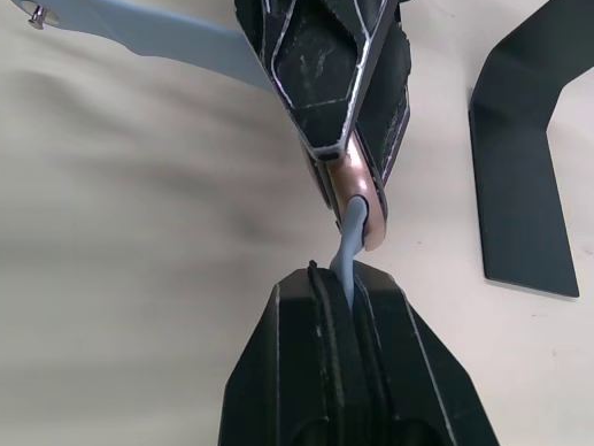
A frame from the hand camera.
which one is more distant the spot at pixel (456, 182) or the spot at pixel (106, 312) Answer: the spot at pixel (456, 182)
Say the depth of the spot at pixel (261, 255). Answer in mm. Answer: about 150 mm
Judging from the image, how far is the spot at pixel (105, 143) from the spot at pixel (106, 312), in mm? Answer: about 54 mm
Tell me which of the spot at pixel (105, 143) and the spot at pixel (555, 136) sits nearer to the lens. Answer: the spot at pixel (105, 143)
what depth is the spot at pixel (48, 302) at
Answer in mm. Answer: about 119 mm
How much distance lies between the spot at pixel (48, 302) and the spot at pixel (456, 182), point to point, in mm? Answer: about 170 mm
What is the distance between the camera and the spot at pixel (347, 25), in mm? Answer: about 73 mm
